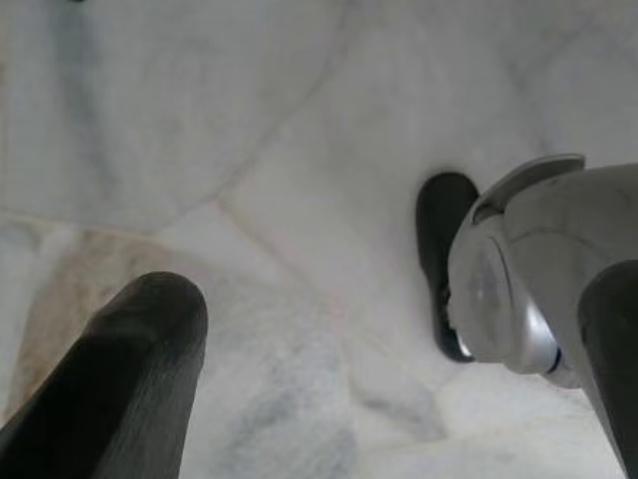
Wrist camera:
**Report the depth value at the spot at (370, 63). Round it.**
58 cm.

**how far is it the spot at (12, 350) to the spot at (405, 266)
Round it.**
44 cm.

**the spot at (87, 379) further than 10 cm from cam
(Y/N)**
N.

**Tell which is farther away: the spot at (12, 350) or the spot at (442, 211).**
The spot at (12, 350).

